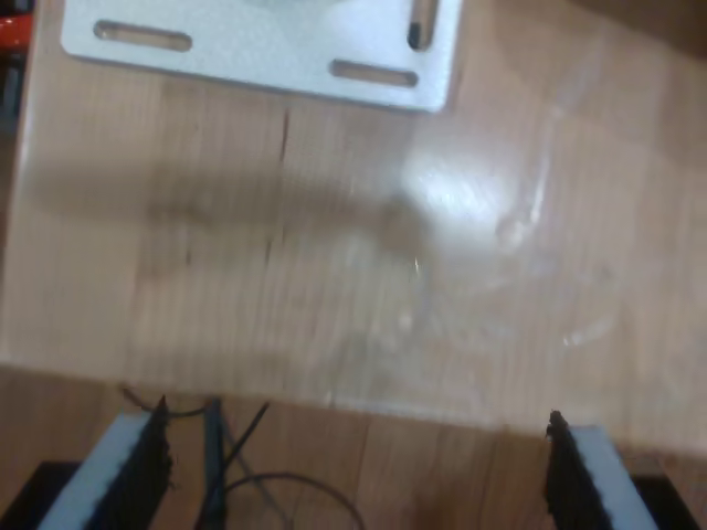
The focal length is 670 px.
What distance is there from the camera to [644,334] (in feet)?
0.85

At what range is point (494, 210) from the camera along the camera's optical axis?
9.86 inches

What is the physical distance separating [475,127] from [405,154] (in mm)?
27

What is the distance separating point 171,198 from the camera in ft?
0.78

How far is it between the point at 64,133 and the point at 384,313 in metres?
0.13

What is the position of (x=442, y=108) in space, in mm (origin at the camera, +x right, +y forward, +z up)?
(29, 244, 56)

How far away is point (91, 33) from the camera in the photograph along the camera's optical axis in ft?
0.74

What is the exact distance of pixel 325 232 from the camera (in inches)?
9.66

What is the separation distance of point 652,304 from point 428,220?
0.300 ft

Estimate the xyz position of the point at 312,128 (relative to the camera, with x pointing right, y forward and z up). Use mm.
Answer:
(-18, 240, 48)

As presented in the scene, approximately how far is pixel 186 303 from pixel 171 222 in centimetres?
2.9

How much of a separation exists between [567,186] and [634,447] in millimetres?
106

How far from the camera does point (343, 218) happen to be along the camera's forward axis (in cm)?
24.5

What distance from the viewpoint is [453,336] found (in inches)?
10.01

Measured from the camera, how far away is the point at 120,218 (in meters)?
0.24

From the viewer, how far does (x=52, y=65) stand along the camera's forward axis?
0.23 m

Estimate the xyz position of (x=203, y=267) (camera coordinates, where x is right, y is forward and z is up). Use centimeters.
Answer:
(-5.7, 24.3, -0.2)

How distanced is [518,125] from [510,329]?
0.250 ft
